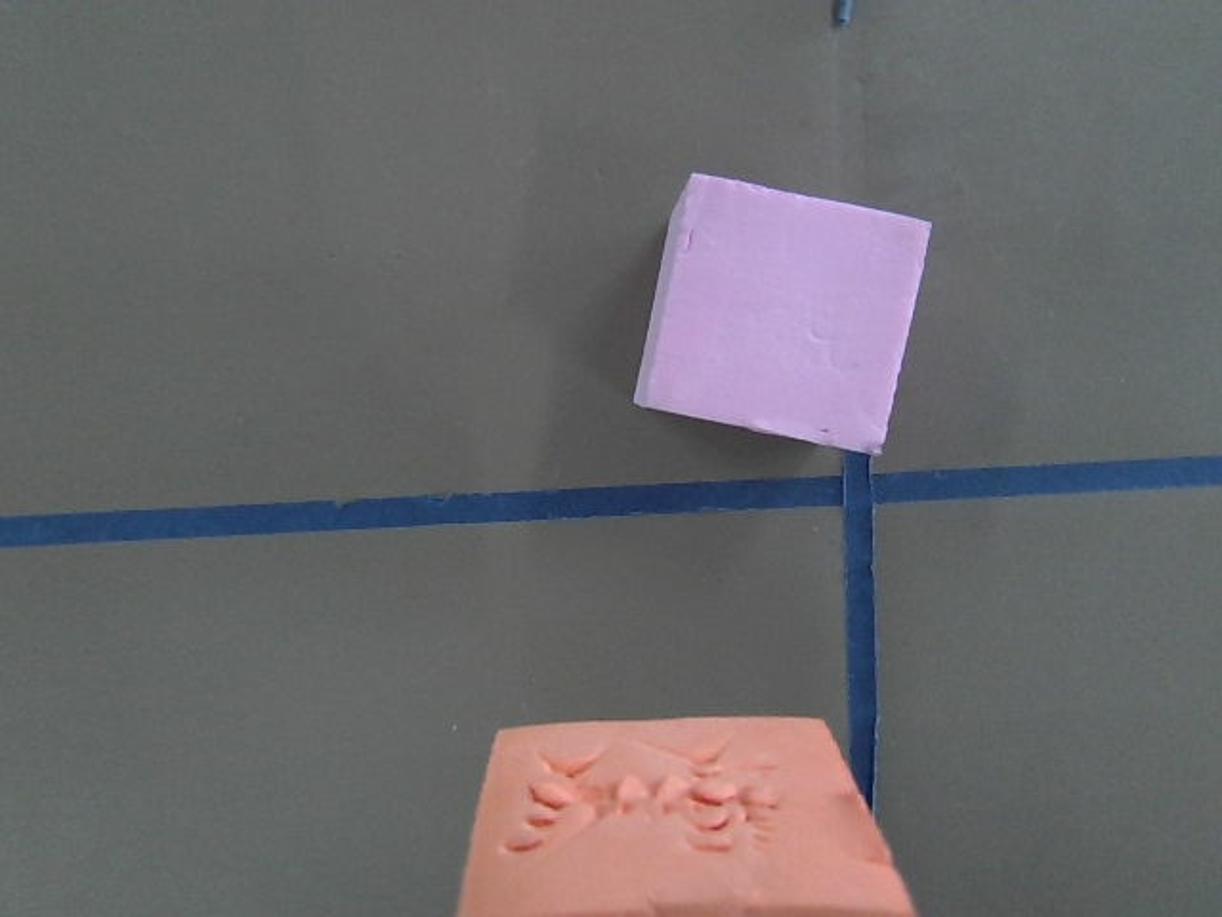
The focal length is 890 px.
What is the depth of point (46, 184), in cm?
27.2
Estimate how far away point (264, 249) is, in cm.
27.6
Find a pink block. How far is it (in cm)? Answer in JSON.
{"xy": [787, 291], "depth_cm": 22.2}
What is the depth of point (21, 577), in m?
0.282
